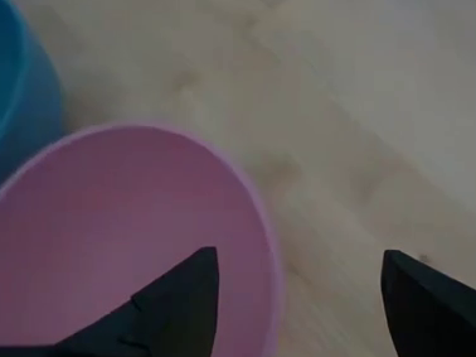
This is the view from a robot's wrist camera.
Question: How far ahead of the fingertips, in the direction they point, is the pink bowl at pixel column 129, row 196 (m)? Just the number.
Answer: 0.113

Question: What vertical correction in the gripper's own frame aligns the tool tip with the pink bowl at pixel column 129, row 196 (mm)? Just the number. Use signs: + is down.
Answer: 21

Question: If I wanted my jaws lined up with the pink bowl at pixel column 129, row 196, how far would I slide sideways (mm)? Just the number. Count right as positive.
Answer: -80

